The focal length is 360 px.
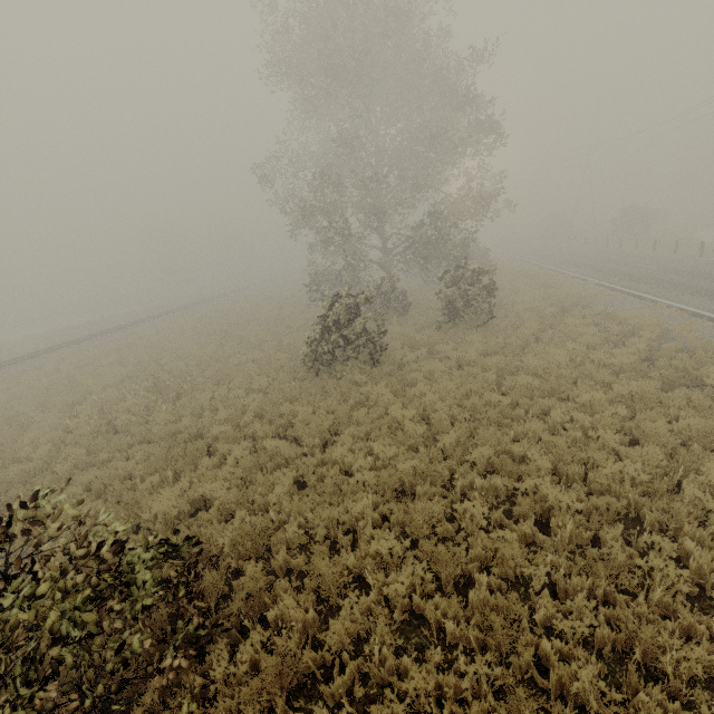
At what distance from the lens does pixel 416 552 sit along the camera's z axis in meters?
5.64

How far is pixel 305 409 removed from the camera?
10570 mm

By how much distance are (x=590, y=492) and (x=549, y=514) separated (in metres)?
1.06

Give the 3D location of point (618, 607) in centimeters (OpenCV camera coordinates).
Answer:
(321, 307, 438)

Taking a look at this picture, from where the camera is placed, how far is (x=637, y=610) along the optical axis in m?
4.33

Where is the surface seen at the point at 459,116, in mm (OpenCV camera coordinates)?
(5616, -13227, 19641)

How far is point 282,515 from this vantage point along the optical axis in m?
6.78

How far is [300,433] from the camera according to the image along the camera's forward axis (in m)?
9.64

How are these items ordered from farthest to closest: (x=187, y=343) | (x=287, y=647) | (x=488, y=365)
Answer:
(x=187, y=343) → (x=488, y=365) → (x=287, y=647)

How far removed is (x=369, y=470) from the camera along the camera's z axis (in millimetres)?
8117

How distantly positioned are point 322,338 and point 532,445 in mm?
8299

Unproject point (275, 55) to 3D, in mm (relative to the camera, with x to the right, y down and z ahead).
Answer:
(-4375, -16101, 19047)

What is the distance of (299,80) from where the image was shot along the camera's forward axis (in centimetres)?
2059

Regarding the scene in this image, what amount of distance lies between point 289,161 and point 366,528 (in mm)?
25729

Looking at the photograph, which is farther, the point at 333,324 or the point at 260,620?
the point at 333,324

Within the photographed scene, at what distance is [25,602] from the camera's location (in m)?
3.29

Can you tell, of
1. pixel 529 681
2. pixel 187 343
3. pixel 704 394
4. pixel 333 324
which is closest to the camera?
pixel 529 681

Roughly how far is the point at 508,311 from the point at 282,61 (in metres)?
17.1

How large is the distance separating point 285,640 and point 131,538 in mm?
4132

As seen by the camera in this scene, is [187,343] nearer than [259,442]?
No

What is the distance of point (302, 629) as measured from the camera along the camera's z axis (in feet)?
15.8

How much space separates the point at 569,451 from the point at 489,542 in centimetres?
314
